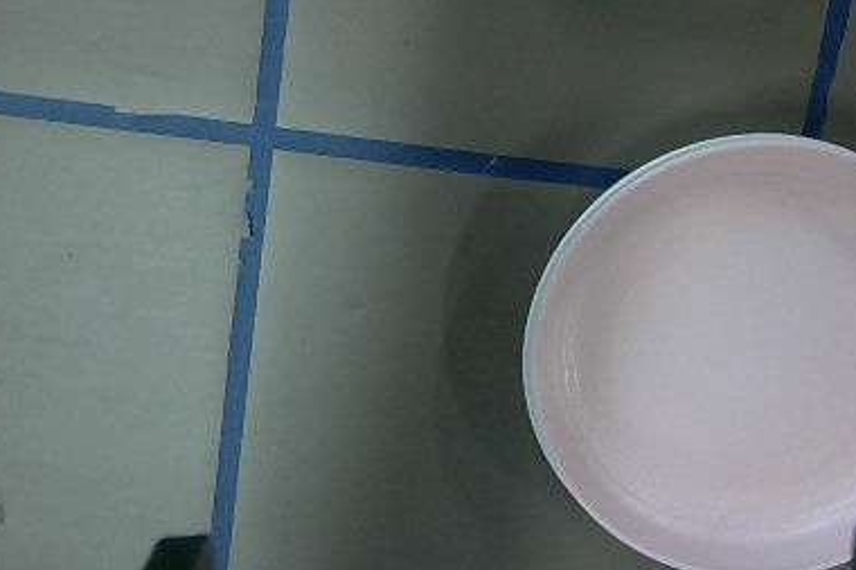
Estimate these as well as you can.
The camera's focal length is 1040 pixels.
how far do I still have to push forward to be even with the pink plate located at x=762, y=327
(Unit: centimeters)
31.8 cm in the pointing direction.
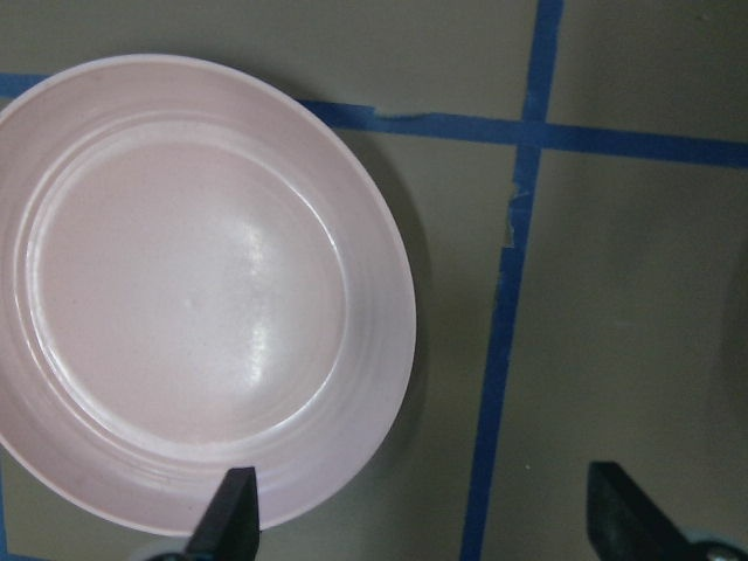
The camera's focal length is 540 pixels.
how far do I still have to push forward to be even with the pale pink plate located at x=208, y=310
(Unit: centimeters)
8.7 cm in the pointing direction.
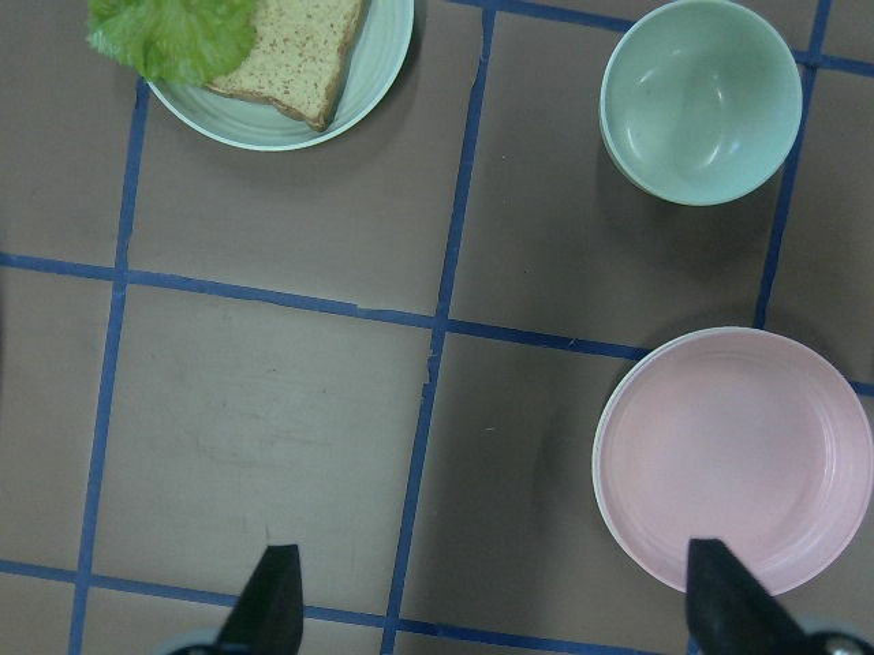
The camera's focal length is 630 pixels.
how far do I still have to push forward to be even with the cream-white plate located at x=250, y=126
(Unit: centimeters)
32.1 cm in the pointing direction.
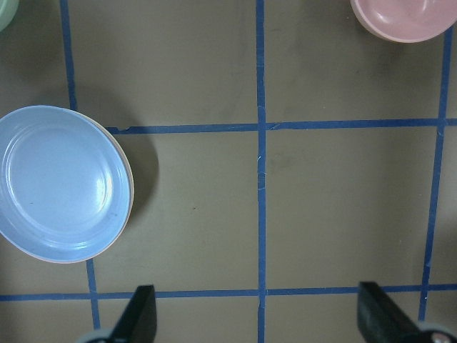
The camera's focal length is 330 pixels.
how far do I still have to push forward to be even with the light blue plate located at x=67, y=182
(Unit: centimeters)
28.7 cm in the pointing direction.
